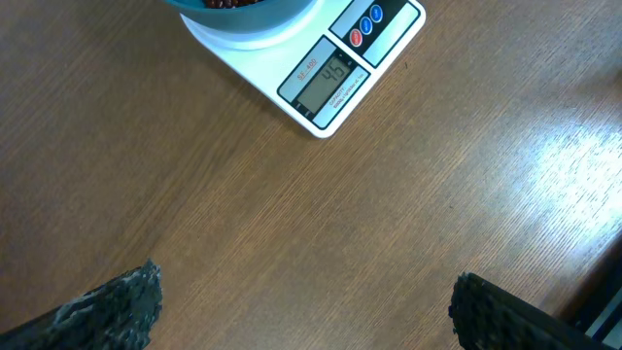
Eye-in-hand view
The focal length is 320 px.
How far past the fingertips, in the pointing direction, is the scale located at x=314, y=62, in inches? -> 9
